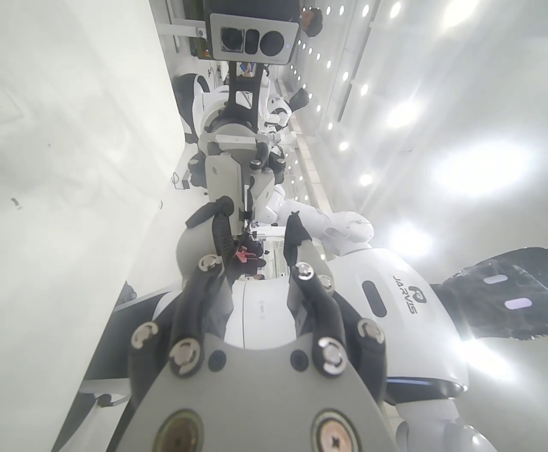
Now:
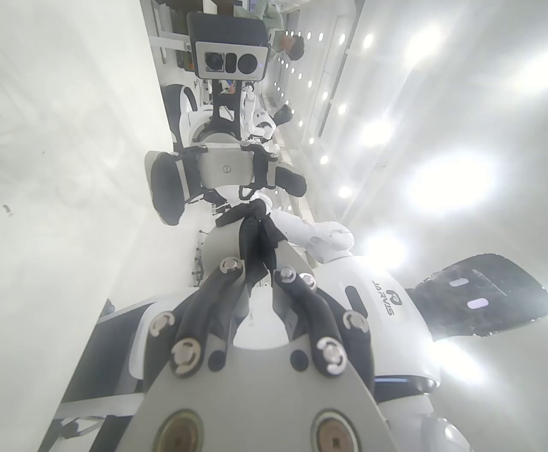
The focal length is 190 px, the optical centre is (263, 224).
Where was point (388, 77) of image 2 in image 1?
[419, 49]
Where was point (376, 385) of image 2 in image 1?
[391, 385]
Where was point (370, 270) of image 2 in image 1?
[390, 264]
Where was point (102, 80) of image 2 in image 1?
[107, 68]
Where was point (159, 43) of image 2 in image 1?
[171, 31]
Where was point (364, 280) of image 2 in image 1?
[383, 274]
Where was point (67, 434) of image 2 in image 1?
[102, 403]
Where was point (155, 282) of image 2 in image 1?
[175, 270]
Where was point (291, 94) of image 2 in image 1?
[308, 76]
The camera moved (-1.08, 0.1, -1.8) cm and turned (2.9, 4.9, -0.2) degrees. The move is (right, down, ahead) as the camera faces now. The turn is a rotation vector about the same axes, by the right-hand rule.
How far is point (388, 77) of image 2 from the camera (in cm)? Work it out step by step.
In image 1: (419, 49)
Lens distortion: small
Corrected for the turn = (419, 49) rotated by (-2.9, -4.9, 0.2) degrees = (388, 76)
Disparity in y = 76 − 77 = -1 px, too small to triangulate
Depth by eye ≈ 376.2 cm
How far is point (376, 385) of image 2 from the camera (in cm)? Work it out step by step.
In image 1: (391, 385)
Lens distortion: small
Corrected for the turn = (391, 385) rotated by (-2.9, -4.9, 0.2) degrees = (373, 393)
Disparity in y = 393 − 385 = 8 px, too small to triangulate
Depth by eye ≈ 34.9 cm
